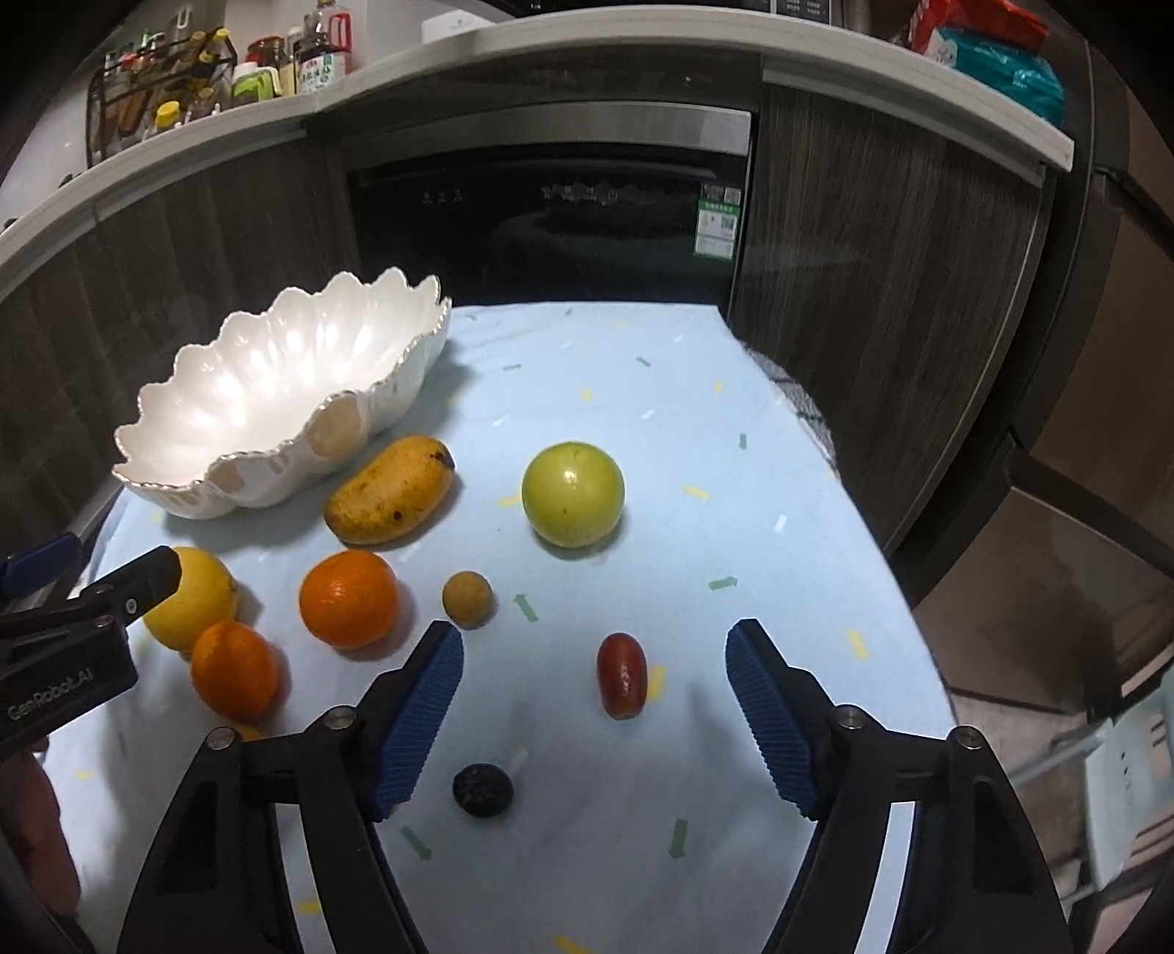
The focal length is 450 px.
If the image is given a quarter turn clockwise, would the red oblong fruit @ (x=621, y=667) end up above or below the lemon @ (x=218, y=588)?
Below
Suppose the wrist-camera picture is spun 180 degrees. Of the blueberry or the lemon, which ends up closer to the image's bottom?
The lemon
Does the right side of the frame lie nearer to the lemon than the left side does?
No
